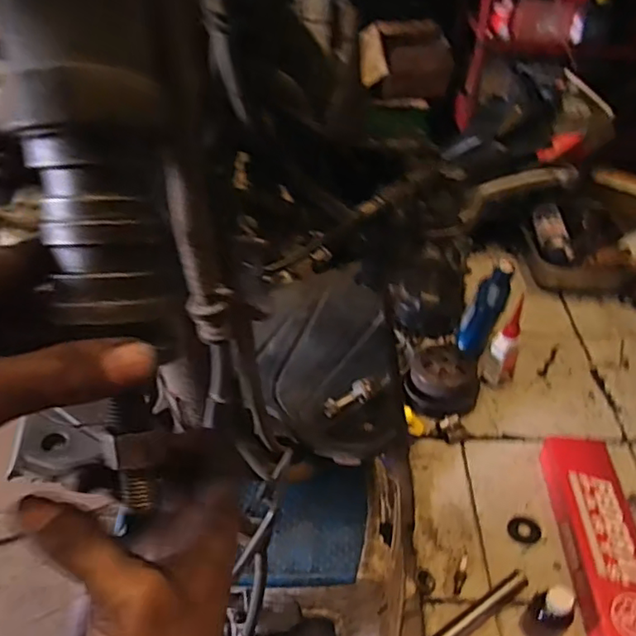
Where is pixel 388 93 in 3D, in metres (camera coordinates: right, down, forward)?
(0.213, -0.629, 1.807)

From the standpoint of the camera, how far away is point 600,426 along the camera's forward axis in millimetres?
991

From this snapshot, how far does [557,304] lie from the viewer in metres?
1.291

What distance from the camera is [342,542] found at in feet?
1.887

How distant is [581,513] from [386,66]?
4.595 feet

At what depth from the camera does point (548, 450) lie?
2.999 ft

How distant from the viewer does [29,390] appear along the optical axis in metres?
0.196

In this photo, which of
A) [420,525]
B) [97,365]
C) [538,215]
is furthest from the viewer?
[538,215]

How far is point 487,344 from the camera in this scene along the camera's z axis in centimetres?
109.5

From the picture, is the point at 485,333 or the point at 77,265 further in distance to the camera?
the point at 485,333

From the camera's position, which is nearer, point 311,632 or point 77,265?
point 77,265

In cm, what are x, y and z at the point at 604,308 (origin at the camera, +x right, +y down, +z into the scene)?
(63.5, -0.8, 126.6)

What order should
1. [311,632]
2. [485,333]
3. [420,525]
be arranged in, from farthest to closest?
1. [485,333]
2. [420,525]
3. [311,632]

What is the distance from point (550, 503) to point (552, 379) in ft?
1.032

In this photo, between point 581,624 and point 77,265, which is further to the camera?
point 581,624

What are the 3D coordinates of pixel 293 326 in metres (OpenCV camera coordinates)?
(-0.026, 0.017, 0.661)

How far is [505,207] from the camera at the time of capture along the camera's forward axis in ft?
4.797

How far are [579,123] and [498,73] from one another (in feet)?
1.056

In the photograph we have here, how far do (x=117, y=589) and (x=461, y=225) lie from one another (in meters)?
0.431

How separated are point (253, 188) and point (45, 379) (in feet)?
1.195

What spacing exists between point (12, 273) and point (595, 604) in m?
0.783

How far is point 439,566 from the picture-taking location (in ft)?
2.568

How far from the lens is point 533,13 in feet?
4.941
